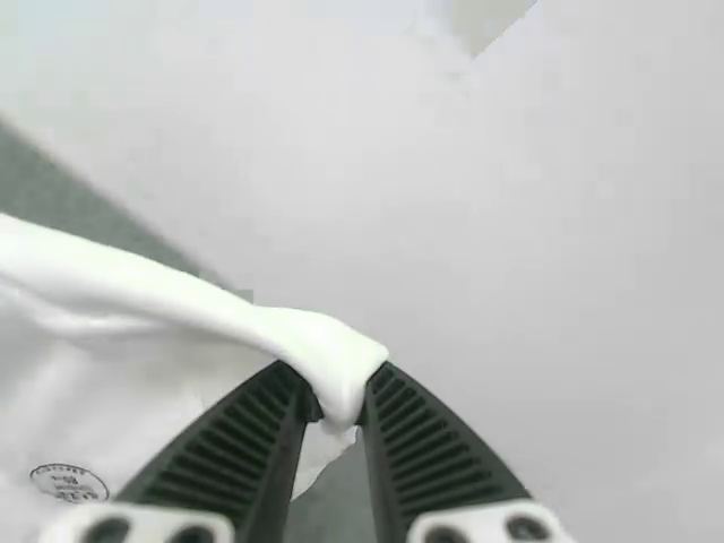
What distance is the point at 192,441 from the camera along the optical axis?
9.2 cm

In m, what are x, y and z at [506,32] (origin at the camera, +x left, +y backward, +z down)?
(-0.097, -0.374, -0.175)

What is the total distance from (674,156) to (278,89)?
32.4 cm

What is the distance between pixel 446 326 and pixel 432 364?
2.30 inches

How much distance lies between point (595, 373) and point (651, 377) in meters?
0.051

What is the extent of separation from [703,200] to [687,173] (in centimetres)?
2.8

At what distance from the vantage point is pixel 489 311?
0.506 m

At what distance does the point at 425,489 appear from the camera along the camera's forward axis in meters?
0.085

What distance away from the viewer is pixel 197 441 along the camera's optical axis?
0.092m

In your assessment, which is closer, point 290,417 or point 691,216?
point 290,417

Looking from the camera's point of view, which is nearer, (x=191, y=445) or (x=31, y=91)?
(x=191, y=445)

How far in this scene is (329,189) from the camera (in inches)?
18.55

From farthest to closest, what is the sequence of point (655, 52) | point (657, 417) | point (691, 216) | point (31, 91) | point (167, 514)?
point (657, 417), point (31, 91), point (691, 216), point (655, 52), point (167, 514)

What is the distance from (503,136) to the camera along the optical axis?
418 mm

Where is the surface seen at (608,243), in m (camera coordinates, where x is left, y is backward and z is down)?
(-0.204, -0.444, -0.025)

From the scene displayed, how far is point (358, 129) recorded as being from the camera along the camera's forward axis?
17.43 inches

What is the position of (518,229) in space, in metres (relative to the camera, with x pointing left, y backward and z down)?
(-0.130, -0.454, -0.038)

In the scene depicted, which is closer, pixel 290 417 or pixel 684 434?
pixel 290 417

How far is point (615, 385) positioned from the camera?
52.3cm

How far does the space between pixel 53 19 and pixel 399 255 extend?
370 millimetres

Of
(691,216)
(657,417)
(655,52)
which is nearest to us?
(655,52)

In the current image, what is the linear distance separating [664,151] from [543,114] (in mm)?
97

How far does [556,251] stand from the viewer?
1.502 ft
